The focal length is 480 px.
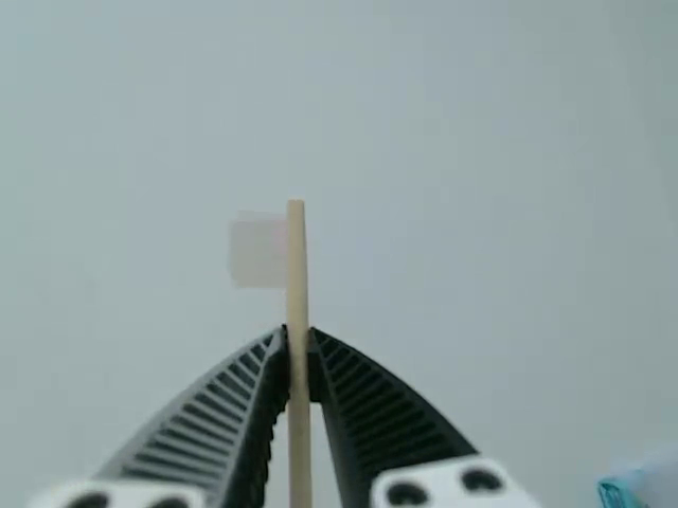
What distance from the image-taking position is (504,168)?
0.429 m

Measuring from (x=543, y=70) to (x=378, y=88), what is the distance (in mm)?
169

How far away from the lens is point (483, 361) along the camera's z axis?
40.1 cm

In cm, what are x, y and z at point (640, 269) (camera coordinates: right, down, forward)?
(28.2, 1.3, 44.6)

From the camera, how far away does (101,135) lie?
346mm

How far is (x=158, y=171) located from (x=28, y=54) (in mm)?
121

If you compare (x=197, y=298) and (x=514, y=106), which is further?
(x=514, y=106)

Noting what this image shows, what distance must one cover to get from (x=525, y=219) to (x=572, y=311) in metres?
0.091

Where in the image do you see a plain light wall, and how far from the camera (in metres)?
(509,160), 0.431 metres

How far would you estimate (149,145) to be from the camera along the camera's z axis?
0.353 m

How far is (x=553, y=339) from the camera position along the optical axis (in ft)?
1.367

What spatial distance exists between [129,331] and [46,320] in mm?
52

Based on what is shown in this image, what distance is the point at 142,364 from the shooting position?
326 millimetres

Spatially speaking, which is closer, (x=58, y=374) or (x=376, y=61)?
(x=58, y=374)

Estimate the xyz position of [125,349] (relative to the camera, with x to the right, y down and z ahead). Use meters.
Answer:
(-0.142, 0.064, 0.325)

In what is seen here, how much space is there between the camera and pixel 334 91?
0.393 m

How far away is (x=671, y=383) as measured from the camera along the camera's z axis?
1.426 ft

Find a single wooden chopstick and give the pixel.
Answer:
(296, 265)
